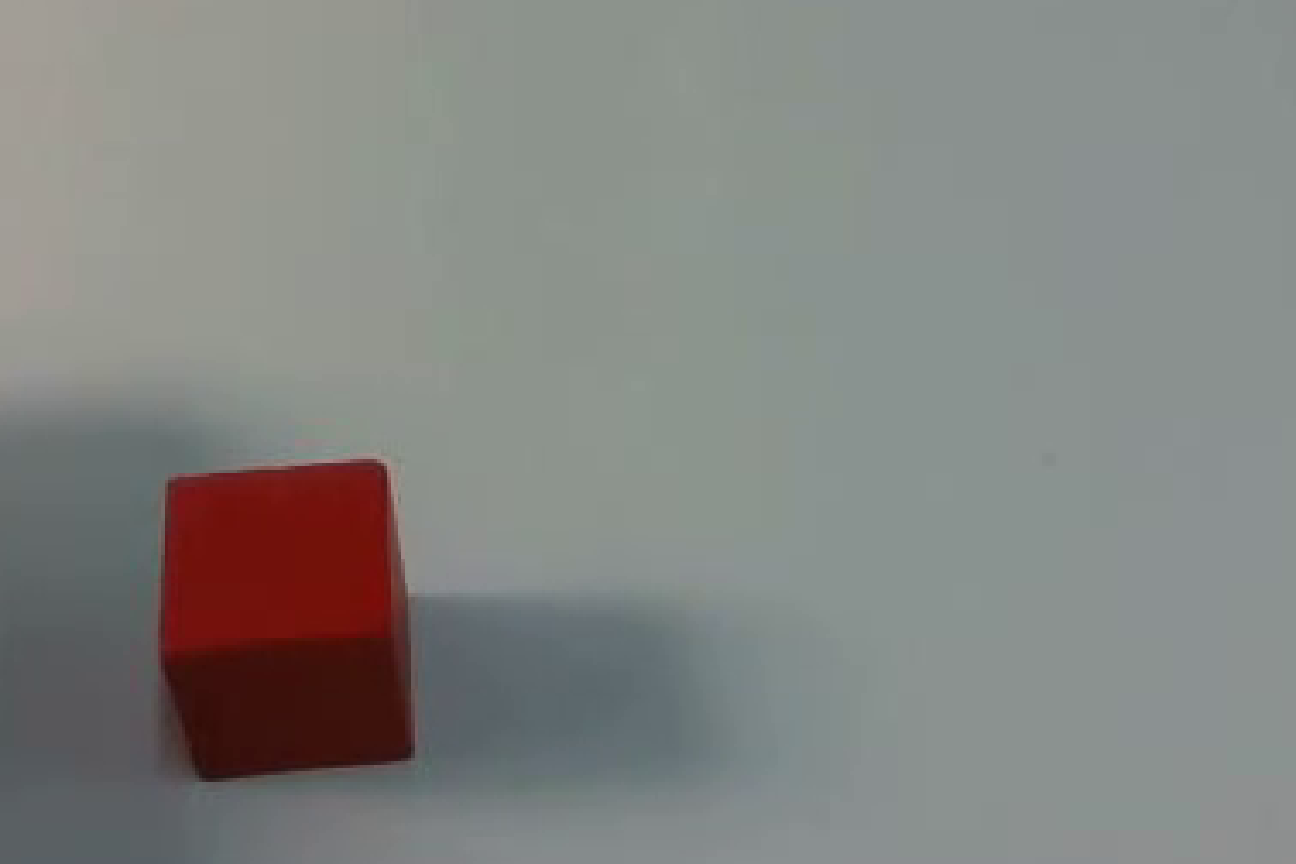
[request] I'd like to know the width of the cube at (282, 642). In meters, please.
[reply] 0.051 m
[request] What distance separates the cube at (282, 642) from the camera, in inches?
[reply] 17.0 in
